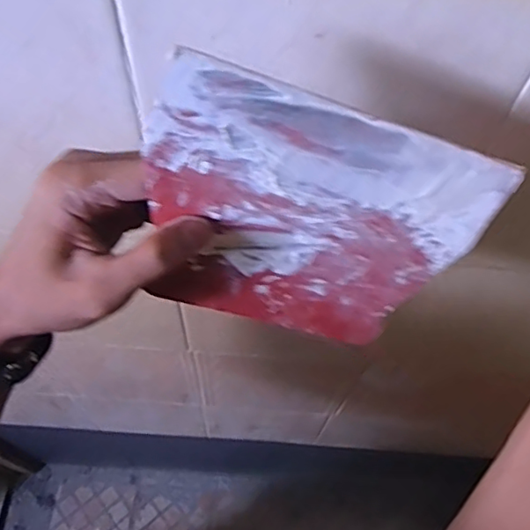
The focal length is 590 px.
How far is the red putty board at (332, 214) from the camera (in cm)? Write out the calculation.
Edges: (145, 120), (479, 241)
Actual span: about 17.9 cm
Span in pixels = sqrt((479 - 145)^2 + (241 - 120)^2) = 355 px
Distance = focal length * actual span / span in pixels = 590 * 17.9 / 355 = 29.7 cm
